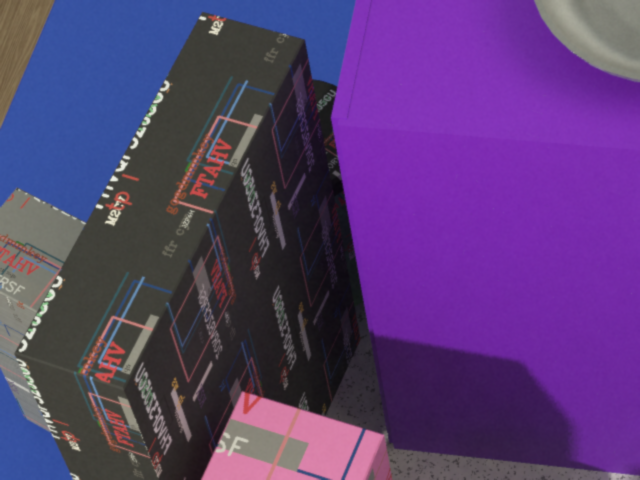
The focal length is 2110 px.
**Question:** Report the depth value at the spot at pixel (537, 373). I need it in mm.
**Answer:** About 1102mm from the camera.

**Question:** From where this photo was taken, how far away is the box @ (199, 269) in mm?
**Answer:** Its depth is about 958mm.

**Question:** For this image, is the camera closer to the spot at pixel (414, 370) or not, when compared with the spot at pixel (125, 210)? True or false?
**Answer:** false

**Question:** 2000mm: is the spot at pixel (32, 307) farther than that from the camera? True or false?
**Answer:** false

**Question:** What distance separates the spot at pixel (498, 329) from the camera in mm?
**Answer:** Depth: 1070mm.

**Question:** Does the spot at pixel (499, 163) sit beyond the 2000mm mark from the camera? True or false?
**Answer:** false

